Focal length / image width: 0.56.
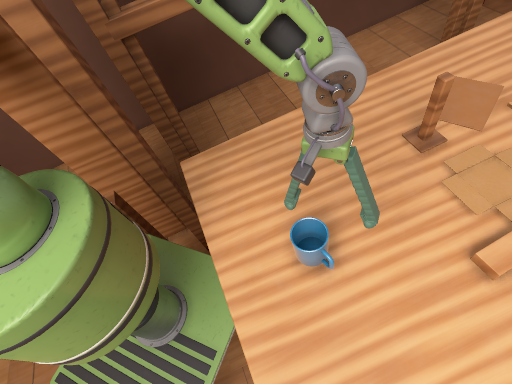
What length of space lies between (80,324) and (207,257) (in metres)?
0.58

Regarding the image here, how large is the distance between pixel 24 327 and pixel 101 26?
1131 mm

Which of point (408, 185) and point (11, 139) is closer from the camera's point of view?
point (408, 185)

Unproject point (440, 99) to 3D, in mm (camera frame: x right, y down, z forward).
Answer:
(475, -238, 752)

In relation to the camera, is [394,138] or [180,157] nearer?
[394,138]

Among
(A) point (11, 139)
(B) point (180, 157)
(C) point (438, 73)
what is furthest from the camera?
(A) point (11, 139)

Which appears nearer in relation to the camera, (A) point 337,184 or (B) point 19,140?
(A) point 337,184

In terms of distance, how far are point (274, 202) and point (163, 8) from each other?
0.93 metres

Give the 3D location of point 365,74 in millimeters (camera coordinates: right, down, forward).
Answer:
(120, -129, 319)

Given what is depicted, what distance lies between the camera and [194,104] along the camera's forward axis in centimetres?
247.5

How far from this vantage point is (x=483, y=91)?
942 millimetres

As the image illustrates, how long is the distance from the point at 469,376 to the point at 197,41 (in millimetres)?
2277

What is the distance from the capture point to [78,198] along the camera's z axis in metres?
0.54

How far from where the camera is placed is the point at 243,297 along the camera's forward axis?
74.2 cm

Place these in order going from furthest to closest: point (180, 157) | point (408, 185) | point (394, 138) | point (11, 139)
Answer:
point (11, 139), point (180, 157), point (394, 138), point (408, 185)

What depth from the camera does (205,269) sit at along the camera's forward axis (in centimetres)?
106.1

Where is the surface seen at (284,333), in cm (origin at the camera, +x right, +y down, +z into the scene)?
(6.6, 32.8, 67.6)

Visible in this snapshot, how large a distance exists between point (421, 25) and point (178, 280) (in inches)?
108.29

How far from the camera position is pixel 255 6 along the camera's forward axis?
0.26m

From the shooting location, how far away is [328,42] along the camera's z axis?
0.949ft

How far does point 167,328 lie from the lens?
921 mm

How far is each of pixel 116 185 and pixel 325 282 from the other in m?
1.05

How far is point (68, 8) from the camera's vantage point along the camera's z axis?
5.592 ft
